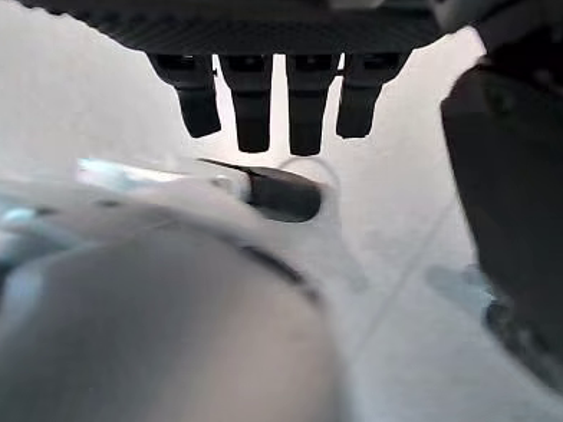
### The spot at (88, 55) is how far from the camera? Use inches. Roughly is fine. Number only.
24

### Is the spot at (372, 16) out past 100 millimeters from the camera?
no

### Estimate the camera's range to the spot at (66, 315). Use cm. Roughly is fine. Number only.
13

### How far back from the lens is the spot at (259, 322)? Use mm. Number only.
187

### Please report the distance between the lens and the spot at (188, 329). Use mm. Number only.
159

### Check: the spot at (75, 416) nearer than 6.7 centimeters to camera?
no

